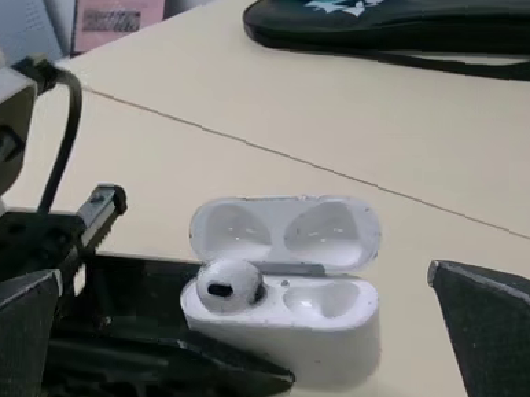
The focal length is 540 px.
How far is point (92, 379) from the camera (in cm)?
14.9
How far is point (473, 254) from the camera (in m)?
0.299
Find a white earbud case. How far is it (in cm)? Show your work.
Position in the image: (313, 323)
Opposite edges: (280, 364), (282, 198)
Size in the image = sqrt((282 - 280)^2 + (364 - 198)^2) = 166 px
Physical size ≈ 4.2 cm
Depth = focal length * physical size / size in the image = 540 * 4.2 / 166 = 13.7 cm
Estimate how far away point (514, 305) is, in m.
0.077
